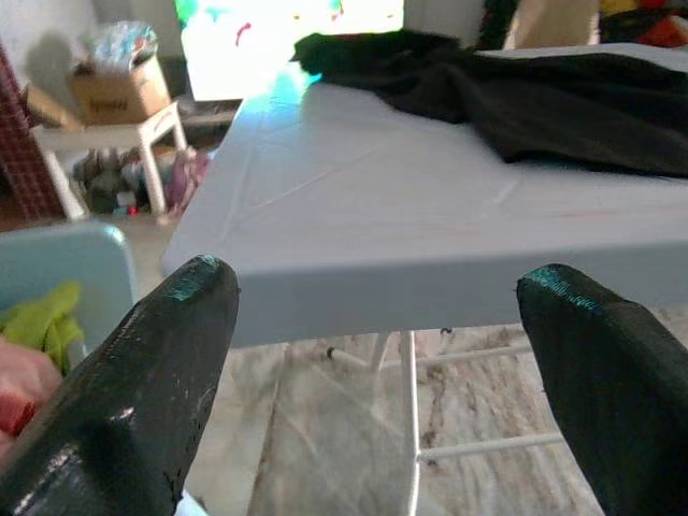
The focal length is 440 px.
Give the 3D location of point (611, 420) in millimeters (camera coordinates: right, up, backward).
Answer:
(43, -27, -69)

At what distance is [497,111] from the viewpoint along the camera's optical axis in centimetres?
36.7

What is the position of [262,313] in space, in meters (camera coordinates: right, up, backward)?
(-0.039, -0.027, -0.201)

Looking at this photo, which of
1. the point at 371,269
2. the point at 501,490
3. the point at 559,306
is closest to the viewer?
the point at 559,306

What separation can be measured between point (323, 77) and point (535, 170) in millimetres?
397

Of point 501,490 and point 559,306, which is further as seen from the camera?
point 501,490

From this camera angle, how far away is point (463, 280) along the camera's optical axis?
7.92 inches

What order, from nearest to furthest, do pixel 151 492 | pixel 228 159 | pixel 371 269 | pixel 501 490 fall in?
pixel 151 492
pixel 371 269
pixel 228 159
pixel 501 490

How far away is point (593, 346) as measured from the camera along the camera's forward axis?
7.3cm

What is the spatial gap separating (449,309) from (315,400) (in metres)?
0.854

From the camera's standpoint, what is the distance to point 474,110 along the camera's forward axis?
1.213 feet

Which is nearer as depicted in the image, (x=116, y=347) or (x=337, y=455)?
(x=116, y=347)

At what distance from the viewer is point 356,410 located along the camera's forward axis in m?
0.968

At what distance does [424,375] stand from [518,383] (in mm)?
221

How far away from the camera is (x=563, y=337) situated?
0.083m

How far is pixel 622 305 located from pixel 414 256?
0.124 metres

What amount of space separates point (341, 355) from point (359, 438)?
213 millimetres

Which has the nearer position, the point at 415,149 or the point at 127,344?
the point at 127,344

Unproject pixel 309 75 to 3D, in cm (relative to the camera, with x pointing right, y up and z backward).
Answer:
(-5.5, 26.0, -62.0)

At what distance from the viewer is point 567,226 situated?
0.696ft

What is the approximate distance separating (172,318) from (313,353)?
107.3 cm

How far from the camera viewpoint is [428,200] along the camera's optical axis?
0.246 metres

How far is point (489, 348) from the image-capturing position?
1.100 m
